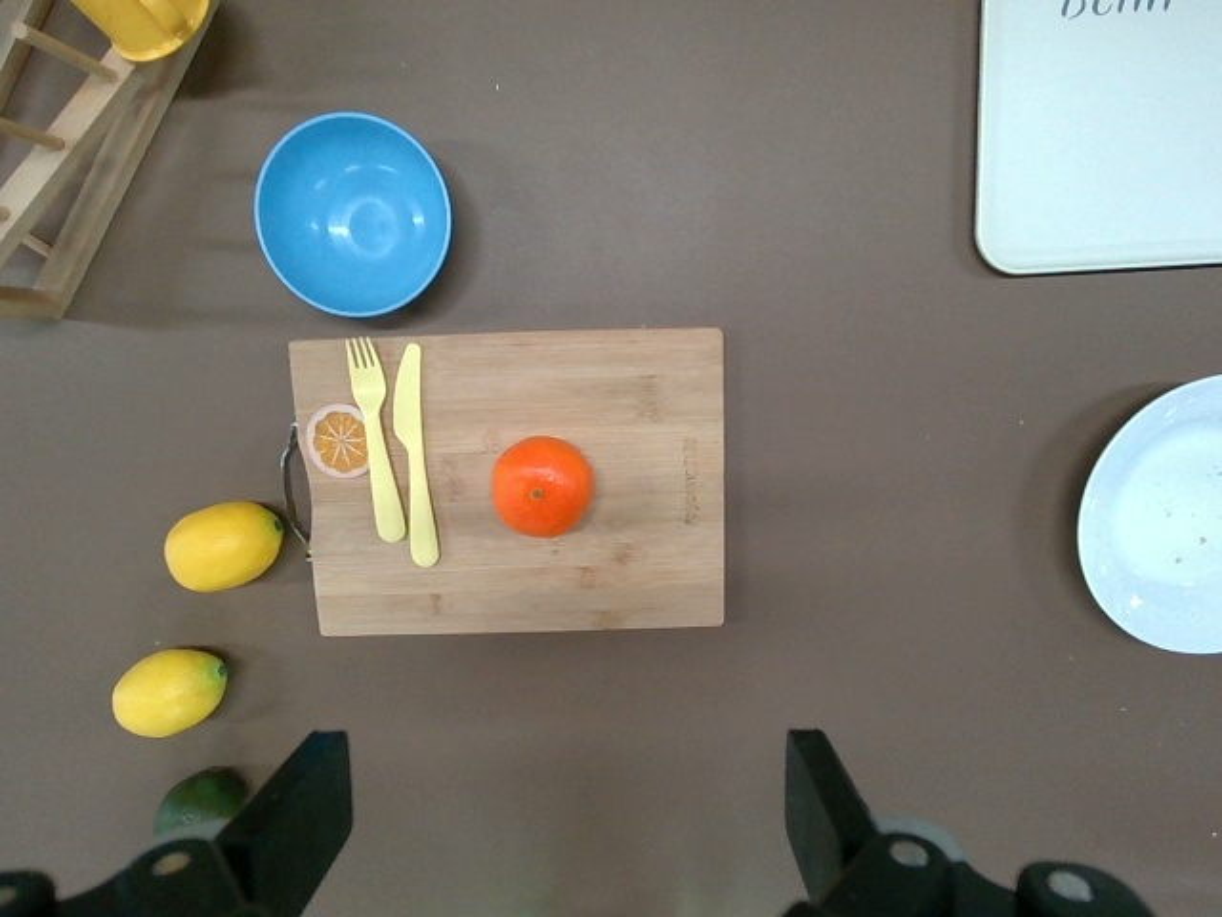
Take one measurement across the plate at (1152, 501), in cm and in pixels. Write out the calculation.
True span ≈ 19.4 cm
Edge pixels: (1150, 404), (1150, 642)
Span in the image = 642 − 404 = 238 px
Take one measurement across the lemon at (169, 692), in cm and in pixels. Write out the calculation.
True span ≈ 6.3 cm
Edge pixels: (169, 650), (169, 734)
Span in the image = 734 − 650 = 84 px
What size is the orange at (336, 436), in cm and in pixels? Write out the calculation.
True span ≈ 5.5 cm
Edge pixels: (336, 405), (336, 476)
Span in the image = 476 − 405 = 71 px
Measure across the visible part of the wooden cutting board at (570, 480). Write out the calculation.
True span ≈ 32.1 cm
Edge pixels: (310, 487), (723, 477)
Span in the image = √((723 − 310)² + (487 − 477)²) = 413 px
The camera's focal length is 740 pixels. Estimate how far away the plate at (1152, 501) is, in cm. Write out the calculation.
Depth = focal length × true span ÷ span in the image = 740 × 19.4 ÷ 238 = 60.3 cm
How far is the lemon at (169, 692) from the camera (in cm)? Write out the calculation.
Depth = focal length × true span ÷ span in the image = 740 × 6.3 ÷ 84 = 55.5 cm
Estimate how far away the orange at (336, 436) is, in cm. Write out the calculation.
Depth = focal length × true span ÷ span in the image = 740 × 5.5 ÷ 71 = 57.3 cm
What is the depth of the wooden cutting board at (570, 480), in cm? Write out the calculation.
Depth = focal length × true span ÷ span in the image = 740 × 32.1 ÷ 413 = 57.5 cm
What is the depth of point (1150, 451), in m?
0.579
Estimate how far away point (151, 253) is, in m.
0.558
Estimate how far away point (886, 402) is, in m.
0.578
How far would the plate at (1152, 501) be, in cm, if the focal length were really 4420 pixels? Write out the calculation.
Depth = focal length × true span ÷ span in the image = 4420 × 19.4 ÷ 238 = 360.3 cm
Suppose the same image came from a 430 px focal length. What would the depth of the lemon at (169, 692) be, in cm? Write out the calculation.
Depth = focal length × true span ÷ span in the image = 430 × 6.3 ÷ 84 = 32.2 cm
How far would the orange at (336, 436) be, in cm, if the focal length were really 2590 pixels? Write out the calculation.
Depth = focal length × true span ÷ span in the image = 2590 × 5.5 ÷ 71 = 200.6 cm
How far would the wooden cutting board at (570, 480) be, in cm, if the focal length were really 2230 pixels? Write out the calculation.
Depth = focal length × true span ÷ span in the image = 2230 × 32.1 ÷ 413 = 173.3 cm
